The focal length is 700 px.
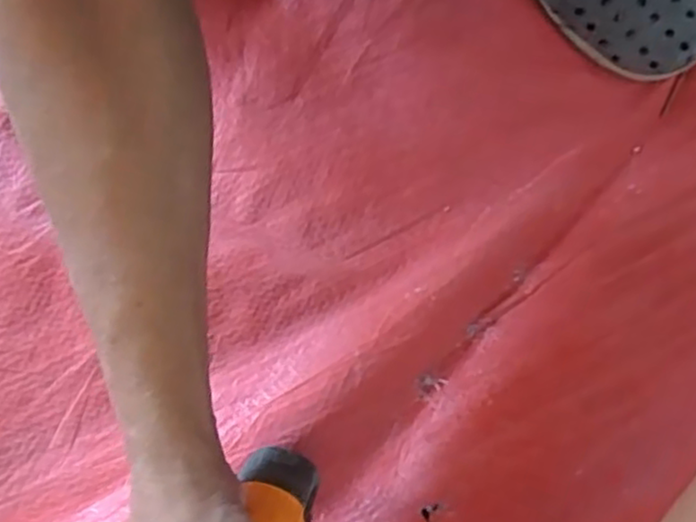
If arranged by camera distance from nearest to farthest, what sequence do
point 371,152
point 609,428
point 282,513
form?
point 282,513 < point 609,428 < point 371,152

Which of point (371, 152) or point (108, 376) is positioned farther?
point (371, 152)

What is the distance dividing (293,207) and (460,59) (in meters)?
0.172

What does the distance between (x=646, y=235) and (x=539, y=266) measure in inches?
2.67

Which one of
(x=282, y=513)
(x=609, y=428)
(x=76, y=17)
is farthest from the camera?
(x=609, y=428)

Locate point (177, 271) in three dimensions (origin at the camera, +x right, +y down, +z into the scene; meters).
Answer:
(-0.079, 0.005, 0.320)

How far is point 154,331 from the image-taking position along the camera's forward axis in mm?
310

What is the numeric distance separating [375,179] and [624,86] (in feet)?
0.657

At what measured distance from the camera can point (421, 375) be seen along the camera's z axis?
1.597ft

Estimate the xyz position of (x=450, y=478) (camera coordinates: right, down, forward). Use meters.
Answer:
(0.063, 0.136, 0.442)

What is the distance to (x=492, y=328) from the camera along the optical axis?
50.2 centimetres

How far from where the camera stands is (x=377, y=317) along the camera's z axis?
485 millimetres

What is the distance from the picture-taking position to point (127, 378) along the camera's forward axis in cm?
30.9

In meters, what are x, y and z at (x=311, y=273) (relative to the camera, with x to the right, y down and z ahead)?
(-0.027, 0.009, 0.496)

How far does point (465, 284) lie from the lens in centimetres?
50.2

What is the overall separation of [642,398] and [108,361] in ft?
1.084

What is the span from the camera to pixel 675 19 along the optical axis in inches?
22.02

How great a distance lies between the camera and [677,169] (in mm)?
537

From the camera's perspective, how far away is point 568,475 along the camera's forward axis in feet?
1.453

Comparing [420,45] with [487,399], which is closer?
[487,399]

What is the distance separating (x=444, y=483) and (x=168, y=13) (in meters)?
0.310

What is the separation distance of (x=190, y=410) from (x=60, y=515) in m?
0.172

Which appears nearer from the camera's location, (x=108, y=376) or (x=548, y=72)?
(x=108, y=376)
